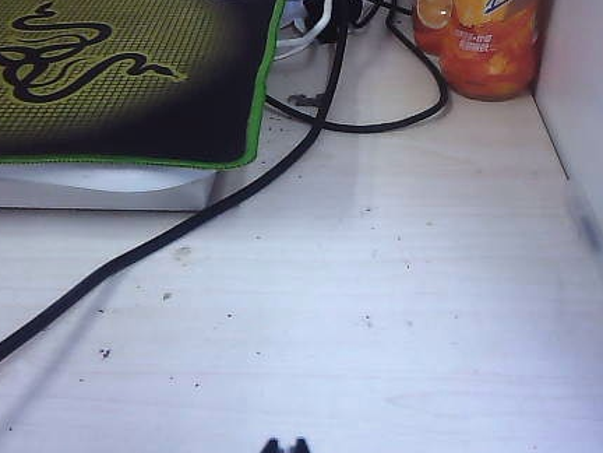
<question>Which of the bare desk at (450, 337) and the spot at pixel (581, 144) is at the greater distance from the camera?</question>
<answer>spot at pixel (581, 144)</answer>
